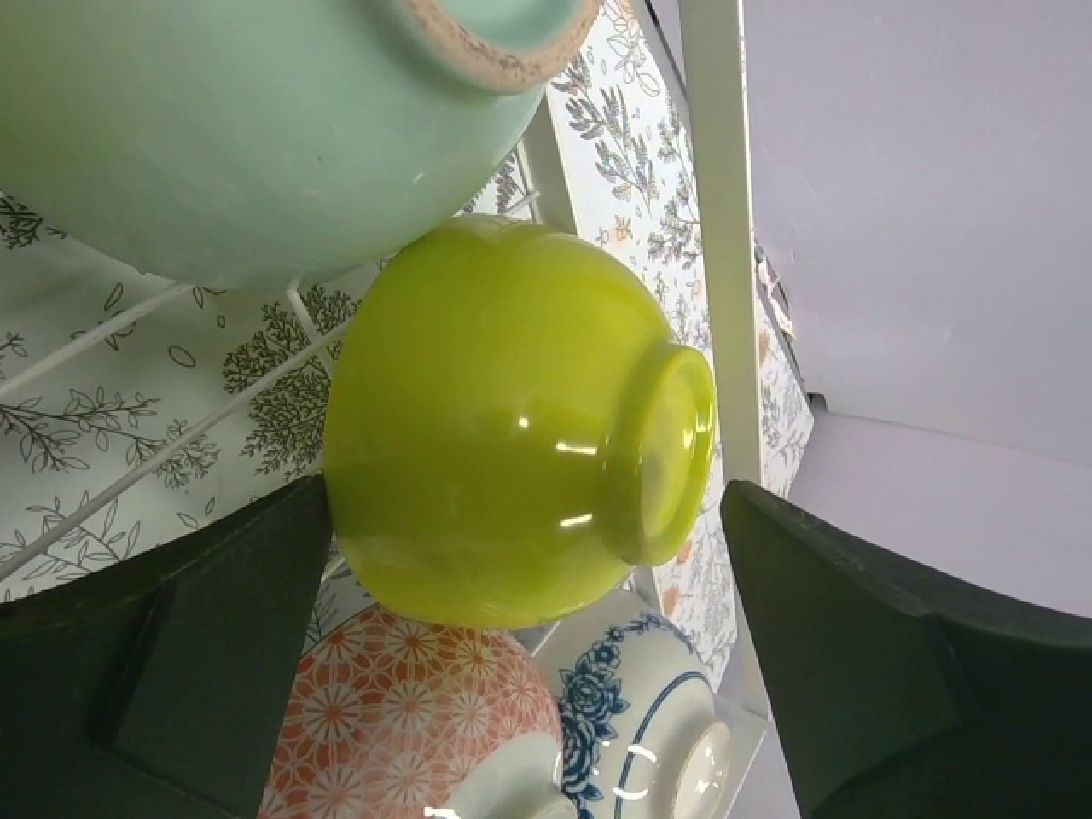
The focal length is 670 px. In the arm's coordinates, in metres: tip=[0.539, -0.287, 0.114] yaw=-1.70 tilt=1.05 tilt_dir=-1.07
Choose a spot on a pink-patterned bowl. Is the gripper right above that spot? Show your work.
Pink-patterned bowl: pixel (415, 720)
Spot straight below the gripper: (526, 496)
Offset right in the image ≈ -0.024 m
Offset up in the image ≈ -0.053 m
Image right, in the arm's axes = (cos(yaw), sin(yaw)) = (cos(-1.70), sin(-1.70)) = (-0.129, -0.992)
Image up, in the arm's axes = (-sin(yaw), cos(yaw)) = (0.992, -0.129)
Move = offset right × image right + offset up × image up = -0.024 × (-0.129, -0.992) + (-0.053) × (0.992, -0.129) = (-0.049, 0.031) m
Target = tip + move = (0.539, -0.287) + (-0.049, 0.031) = (0.490, -0.256) m
Length of the move = √((-0.049)² + 0.031²) = 0.058 m
Lined up (within 0.02 m)? 0.058 ≥ 0.02, so no
